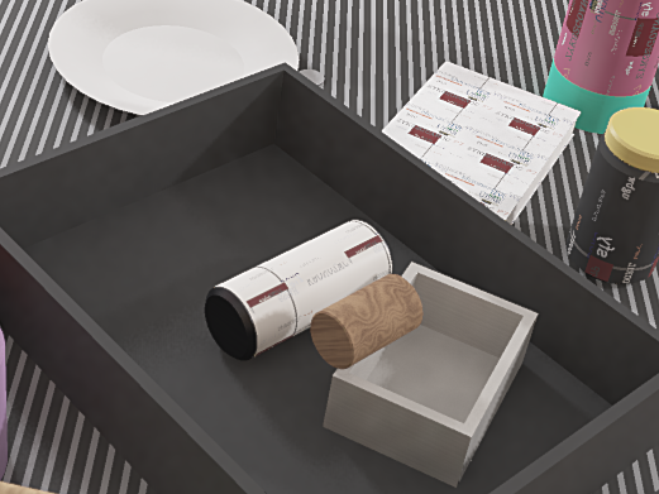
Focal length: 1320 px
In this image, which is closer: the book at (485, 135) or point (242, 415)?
Point (242, 415)

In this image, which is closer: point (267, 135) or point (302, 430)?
Point (302, 430)

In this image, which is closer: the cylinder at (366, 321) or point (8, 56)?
The cylinder at (366, 321)

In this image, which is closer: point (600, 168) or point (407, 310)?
Point (407, 310)

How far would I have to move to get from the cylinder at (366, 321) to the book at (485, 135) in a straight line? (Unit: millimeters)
Approx. 327 mm

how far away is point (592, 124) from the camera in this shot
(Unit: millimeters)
Approx. 1154 mm

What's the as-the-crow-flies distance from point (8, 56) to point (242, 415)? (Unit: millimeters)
Approx. 450 mm

